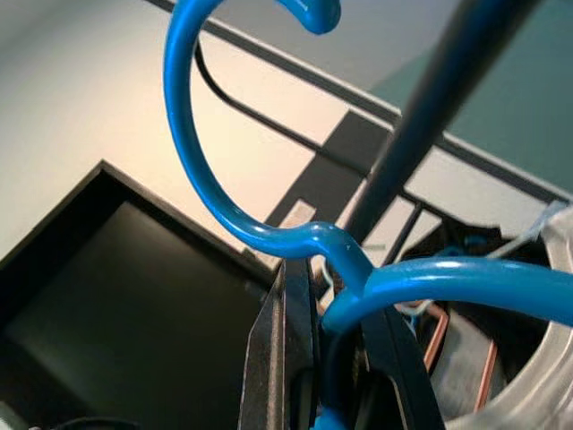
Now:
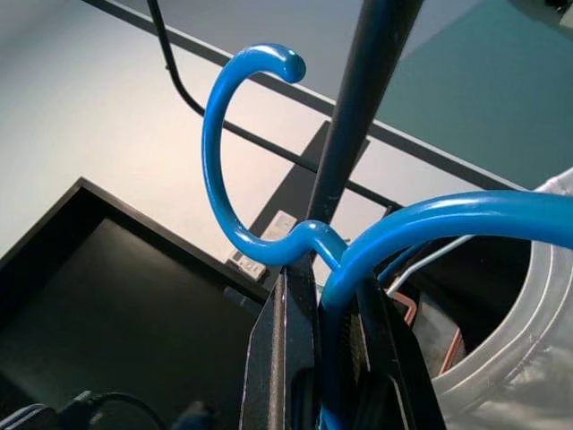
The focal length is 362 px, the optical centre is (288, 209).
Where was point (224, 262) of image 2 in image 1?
[241, 251]
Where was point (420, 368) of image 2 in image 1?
on the gripper
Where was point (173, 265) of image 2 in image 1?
[190, 252]
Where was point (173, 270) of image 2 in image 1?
[190, 257]
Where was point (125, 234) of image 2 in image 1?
[144, 219]
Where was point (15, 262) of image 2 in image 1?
[38, 242]
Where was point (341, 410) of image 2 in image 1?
on the gripper
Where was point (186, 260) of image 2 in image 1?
[204, 247]
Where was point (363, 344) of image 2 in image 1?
on the gripper
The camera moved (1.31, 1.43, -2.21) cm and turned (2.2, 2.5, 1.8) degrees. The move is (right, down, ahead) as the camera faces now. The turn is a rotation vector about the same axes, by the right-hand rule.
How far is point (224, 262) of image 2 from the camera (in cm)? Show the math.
Same point in image 1: (241, 251)
Lens distortion: small
Corrected for the turn = (241, 251) rotated by (-2.2, -2.5, -1.8) degrees = (226, 267)
Parallax in y = 267 - 262 = 5 px, too small to triangulate
Estimated depth ≈ 134.9 cm
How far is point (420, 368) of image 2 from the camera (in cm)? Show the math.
Same point in image 1: it moves with the camera, so can't triangulate
Estimated depth ≈ 6.9 cm
